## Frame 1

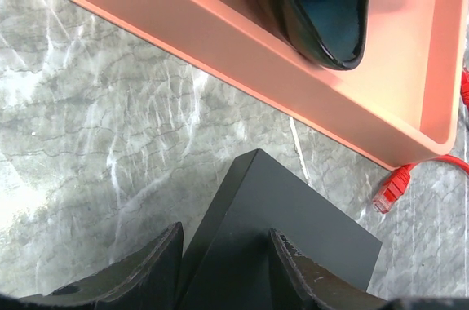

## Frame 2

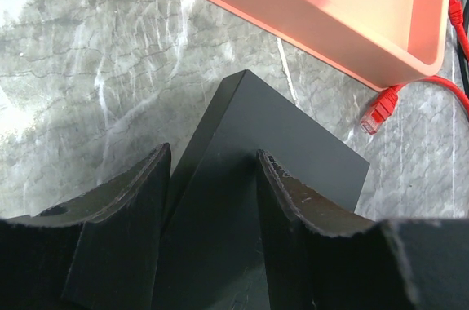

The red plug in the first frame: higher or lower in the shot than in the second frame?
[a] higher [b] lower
b
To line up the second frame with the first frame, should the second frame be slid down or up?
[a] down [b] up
a
